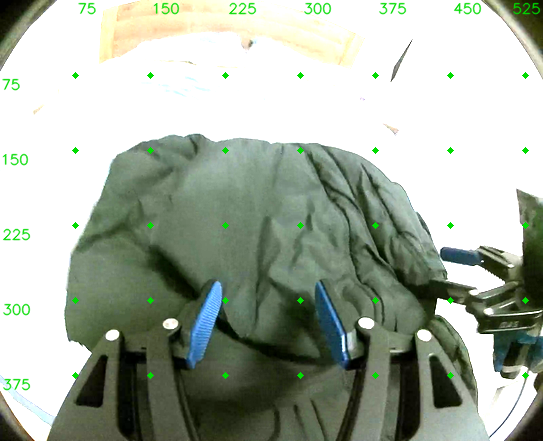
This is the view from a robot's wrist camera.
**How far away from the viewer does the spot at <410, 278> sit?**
0.176 meters

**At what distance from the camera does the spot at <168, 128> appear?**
0.430 meters

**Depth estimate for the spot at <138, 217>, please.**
0.179 meters

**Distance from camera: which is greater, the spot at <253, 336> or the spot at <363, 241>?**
the spot at <363, 241>

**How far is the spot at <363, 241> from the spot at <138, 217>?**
0.230 meters

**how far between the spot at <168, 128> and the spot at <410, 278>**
0.563 meters

